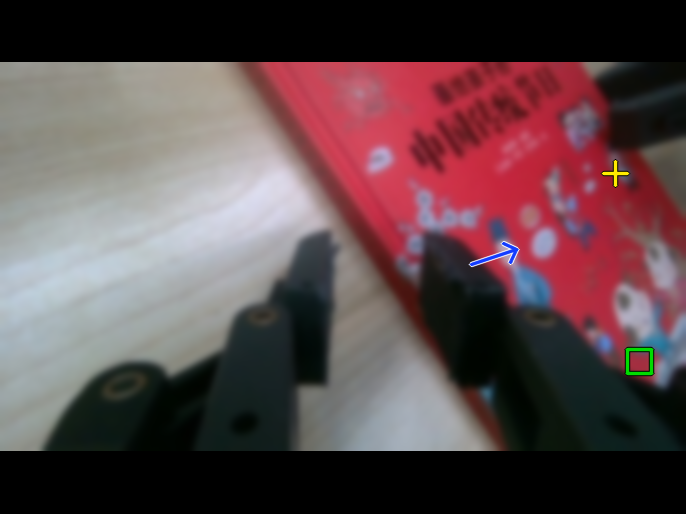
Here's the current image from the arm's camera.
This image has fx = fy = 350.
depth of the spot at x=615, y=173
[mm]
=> 176 millimetres
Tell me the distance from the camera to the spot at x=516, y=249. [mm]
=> 124 millimetres
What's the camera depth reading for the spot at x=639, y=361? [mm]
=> 142 millimetres
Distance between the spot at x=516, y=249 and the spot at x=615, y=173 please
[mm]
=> 101 millimetres
